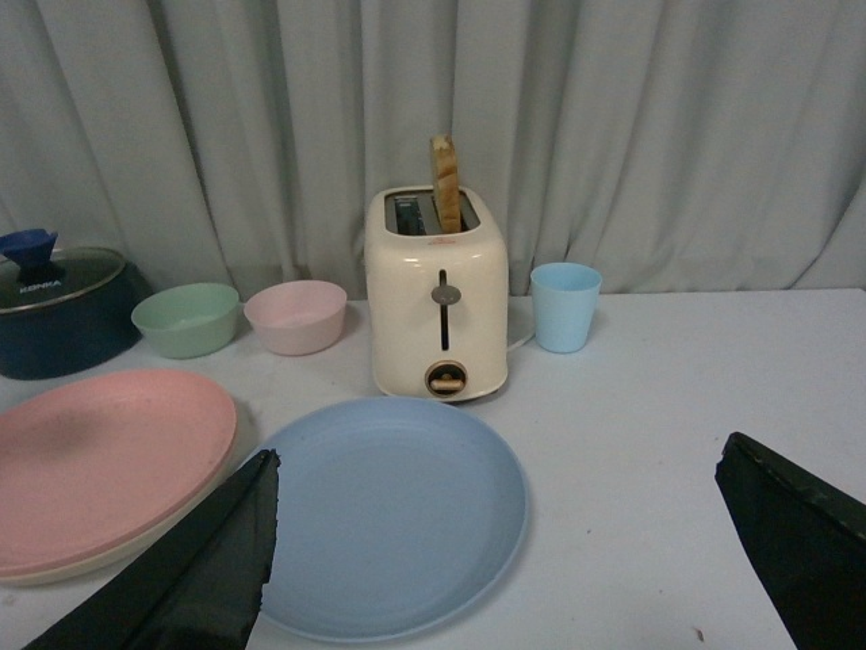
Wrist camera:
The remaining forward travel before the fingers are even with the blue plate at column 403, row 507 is two hundred twenty-three millimetres.
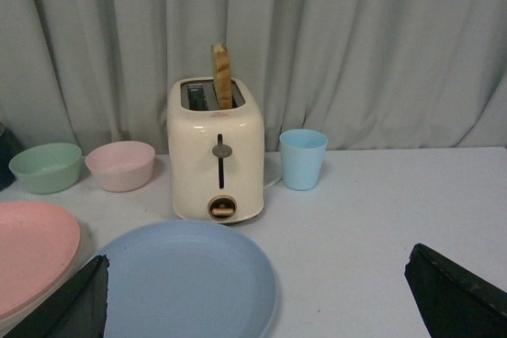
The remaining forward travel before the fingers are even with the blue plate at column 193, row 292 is two hundred twenty-seven millimetres.
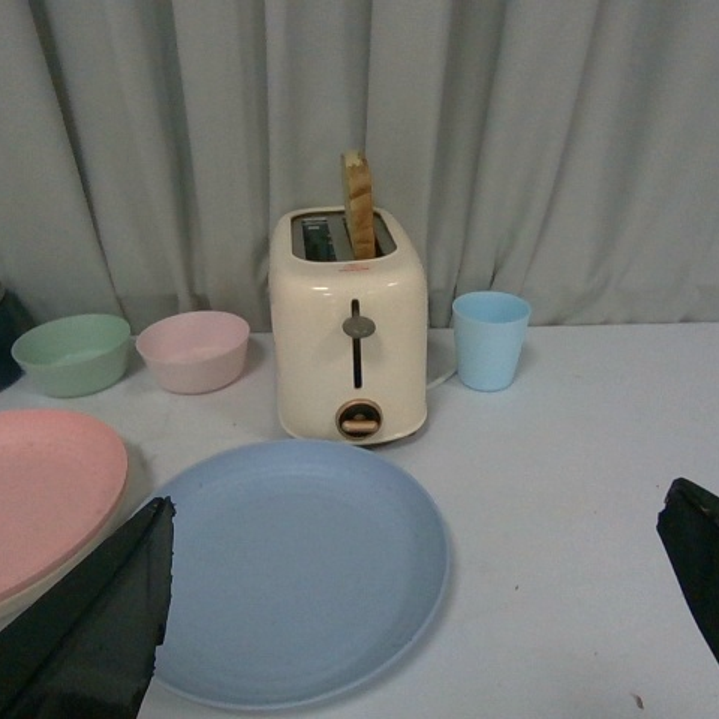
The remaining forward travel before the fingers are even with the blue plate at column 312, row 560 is two hundred twenty-four millimetres.
